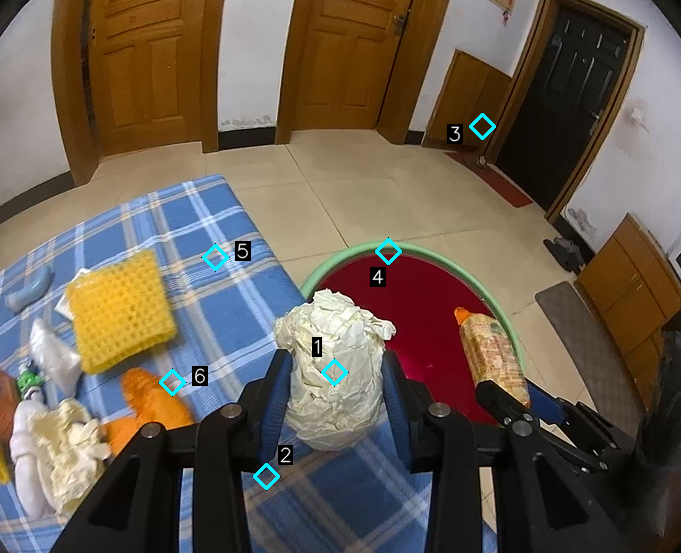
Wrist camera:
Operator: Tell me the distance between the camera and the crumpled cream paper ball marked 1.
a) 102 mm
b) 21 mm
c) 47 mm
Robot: a) 102 mm
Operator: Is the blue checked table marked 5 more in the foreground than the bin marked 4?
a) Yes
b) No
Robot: a) Yes
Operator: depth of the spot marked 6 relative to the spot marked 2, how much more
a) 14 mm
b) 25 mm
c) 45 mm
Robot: b) 25 mm
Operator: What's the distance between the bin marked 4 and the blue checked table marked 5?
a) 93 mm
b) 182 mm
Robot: b) 182 mm
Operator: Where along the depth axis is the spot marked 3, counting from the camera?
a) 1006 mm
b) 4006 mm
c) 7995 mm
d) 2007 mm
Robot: d) 2007 mm
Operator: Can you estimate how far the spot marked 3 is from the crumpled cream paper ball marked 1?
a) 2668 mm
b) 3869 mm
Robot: a) 2668 mm
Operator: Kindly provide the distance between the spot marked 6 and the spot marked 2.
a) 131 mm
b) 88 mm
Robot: b) 88 mm
